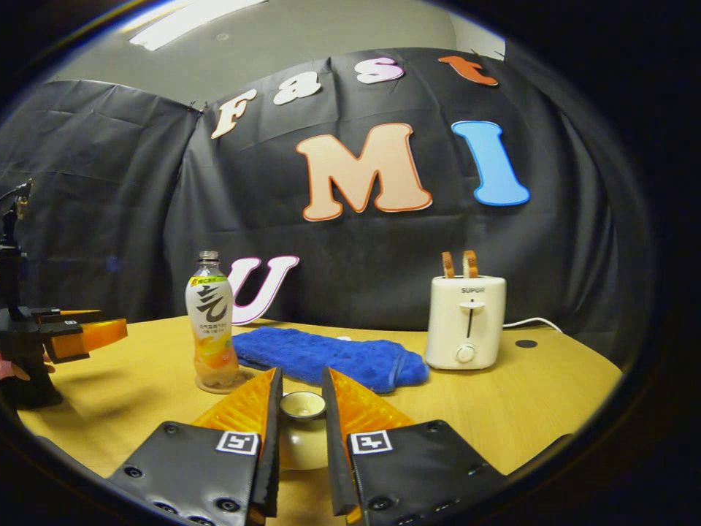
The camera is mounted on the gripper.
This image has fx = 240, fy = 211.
Report the depth value at the white toaster. Report lengths in cm. If it isn't there, say 'n/a'.
33.9
Give the pixel coordinates of a blue towel. If it isn't there, say 'n/a'.
(334, 356)
